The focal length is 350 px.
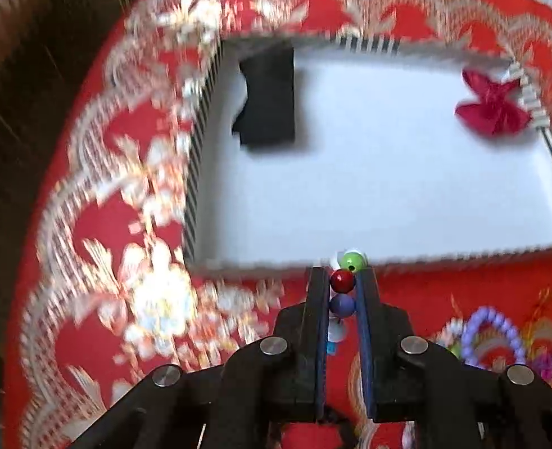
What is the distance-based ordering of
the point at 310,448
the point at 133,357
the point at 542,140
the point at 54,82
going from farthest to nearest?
1. the point at 54,82
2. the point at 542,140
3. the point at 133,357
4. the point at 310,448

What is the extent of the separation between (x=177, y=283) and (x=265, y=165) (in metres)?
0.116

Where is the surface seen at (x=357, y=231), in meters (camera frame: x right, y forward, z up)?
(0.061, 0.255, -0.006)

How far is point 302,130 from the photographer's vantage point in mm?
291

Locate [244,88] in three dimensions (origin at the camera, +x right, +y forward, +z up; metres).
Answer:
(-0.033, 0.312, 0.127)

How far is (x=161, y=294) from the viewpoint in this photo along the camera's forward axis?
0.244m

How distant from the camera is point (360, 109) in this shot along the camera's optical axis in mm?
300

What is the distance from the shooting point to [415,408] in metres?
0.066

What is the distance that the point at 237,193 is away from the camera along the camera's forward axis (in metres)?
0.270

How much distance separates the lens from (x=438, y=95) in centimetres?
30.6

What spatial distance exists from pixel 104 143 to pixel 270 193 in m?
0.173

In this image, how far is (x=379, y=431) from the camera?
0.200 metres

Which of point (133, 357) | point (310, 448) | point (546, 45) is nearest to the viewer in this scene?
point (310, 448)

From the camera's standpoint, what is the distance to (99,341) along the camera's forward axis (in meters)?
0.231

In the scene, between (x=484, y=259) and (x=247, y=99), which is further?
(x=247, y=99)

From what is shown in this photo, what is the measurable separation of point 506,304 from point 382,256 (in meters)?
0.112

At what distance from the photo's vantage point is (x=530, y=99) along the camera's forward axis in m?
0.273

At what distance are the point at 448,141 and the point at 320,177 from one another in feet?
0.422

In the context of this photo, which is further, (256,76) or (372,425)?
(256,76)

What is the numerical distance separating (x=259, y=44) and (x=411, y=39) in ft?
0.606

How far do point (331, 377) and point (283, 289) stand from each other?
70 millimetres

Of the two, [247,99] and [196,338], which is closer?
[196,338]

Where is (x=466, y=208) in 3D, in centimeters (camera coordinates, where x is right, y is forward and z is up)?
(15.7, 25.8, 1.2)
